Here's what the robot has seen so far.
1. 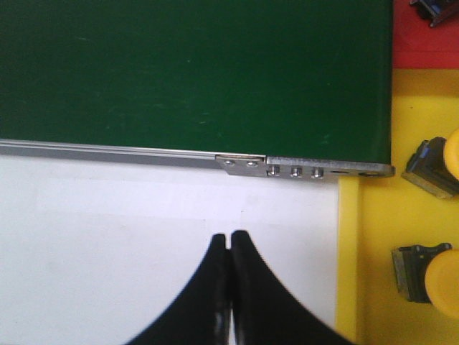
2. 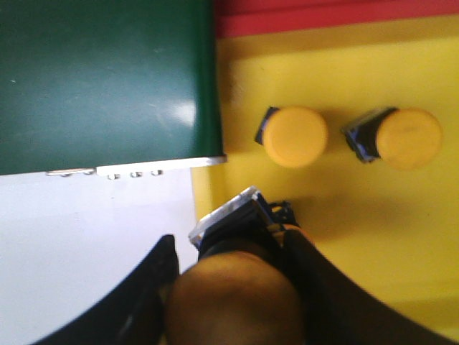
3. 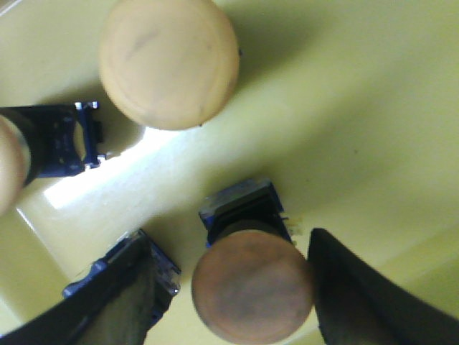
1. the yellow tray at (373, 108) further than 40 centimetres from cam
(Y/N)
N.
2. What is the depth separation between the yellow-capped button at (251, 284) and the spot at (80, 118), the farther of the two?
3.8 centimetres.
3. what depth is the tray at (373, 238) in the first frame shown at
27.4 centimetres.
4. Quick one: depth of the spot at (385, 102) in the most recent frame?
16.8 centimetres.
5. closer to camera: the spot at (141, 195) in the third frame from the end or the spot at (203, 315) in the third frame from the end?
The spot at (203, 315) in the third frame from the end.
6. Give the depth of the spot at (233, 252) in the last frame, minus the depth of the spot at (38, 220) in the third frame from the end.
-21.2 centimetres.
